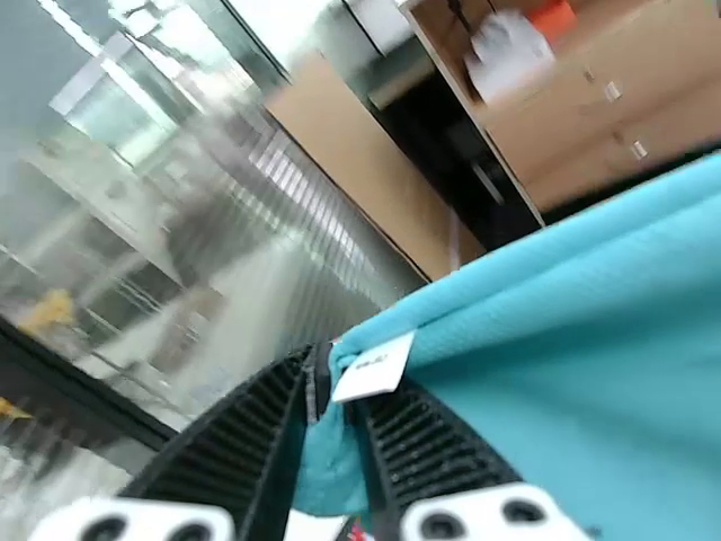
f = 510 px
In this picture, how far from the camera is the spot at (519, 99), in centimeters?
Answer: 137.2
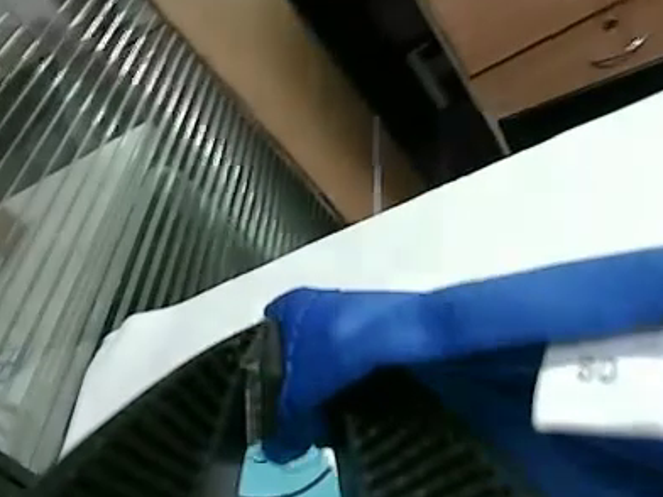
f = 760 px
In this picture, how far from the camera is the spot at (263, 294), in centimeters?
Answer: 69.0
